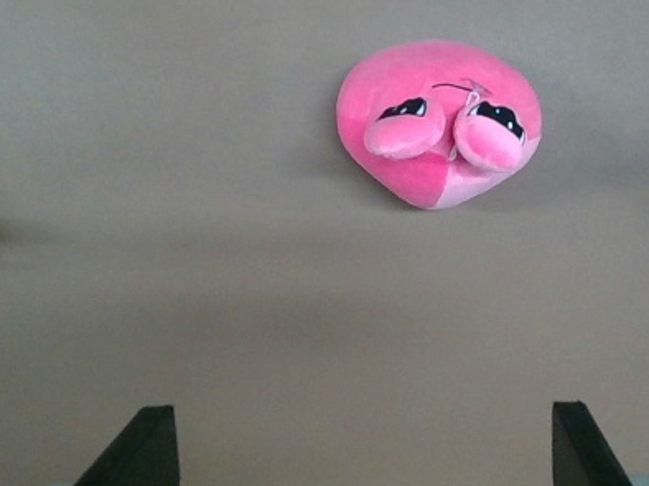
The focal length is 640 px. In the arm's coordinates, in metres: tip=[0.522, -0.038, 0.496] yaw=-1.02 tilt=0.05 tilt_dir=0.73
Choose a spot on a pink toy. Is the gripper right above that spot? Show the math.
Pink toy: pixel (440, 119)
Where the gripper would land: (397, 208)
Gap right in the image ~ 0.036 m
Gap up in the image ~ 0.085 m
Image right, in the arm's axes = (cos(yaw), sin(yaw)) = (cos(-1.02), sin(-1.02)) = (0.523, -0.852)
Image up, in the arm's axes = (-sin(yaw), cos(yaw)) = (0.852, 0.523)
Move = gap right * image right + gap up * image up = 0.036 * (0.523, -0.852) + 0.085 * (0.852, 0.523) = (0.091, 0.014) m
New position = tip + move = (0.522, -0.038) + (0.091, 0.014) = (0.613, -0.024) m
Length of the move = sqrt(0.091**2 + 0.014**2) = 0.092 m
Lined up (within 0.02 m)? 0.092 >= 0.02, so no
